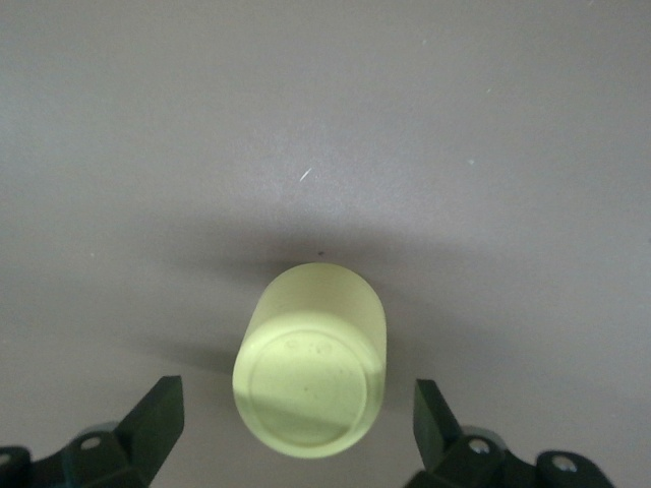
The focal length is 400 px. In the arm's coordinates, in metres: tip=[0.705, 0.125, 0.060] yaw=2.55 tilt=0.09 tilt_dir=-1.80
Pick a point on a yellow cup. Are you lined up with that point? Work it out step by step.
Yellow cup: pixel (310, 363)
Spot straight below the gripper: (302, 388)
Offset right in the image ≈ 0.005 m
Offset up in the image ≈ 0.019 m
Image right, in the arm's axes = (cos(yaw), sin(yaw)) = (cos(2.55), sin(2.55)) = (-0.830, 0.558)
Image up, in the arm's axes = (-sin(yaw), cos(yaw)) = (-0.558, -0.830)
Move = offset right × image right + offset up × image up = 0.005 × (-0.830, 0.558) + 0.019 × (-0.558, -0.830) = (-0.015, -0.013) m
New position = tip + move = (0.705, 0.125) + (-0.015, -0.013) = (0.690, 0.112) m
Length of the move = √((-0.015)² + (-0.013)²) = 0.01985 m
Lined up (within 0.02 m)? 0.01985 < 0.02, so yes
